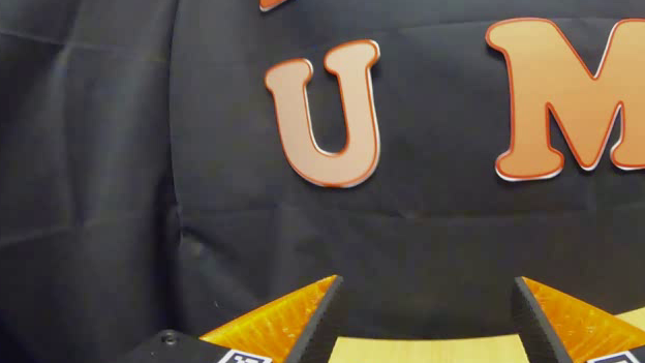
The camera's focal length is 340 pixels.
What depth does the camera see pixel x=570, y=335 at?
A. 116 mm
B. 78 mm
B
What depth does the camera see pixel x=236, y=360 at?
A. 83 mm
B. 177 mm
A
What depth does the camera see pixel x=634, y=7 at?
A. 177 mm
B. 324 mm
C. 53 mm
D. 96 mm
B
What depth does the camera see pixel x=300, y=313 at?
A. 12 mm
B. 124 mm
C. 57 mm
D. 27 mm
B
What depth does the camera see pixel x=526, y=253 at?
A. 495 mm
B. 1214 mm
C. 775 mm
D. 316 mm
A
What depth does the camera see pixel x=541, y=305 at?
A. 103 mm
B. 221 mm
A
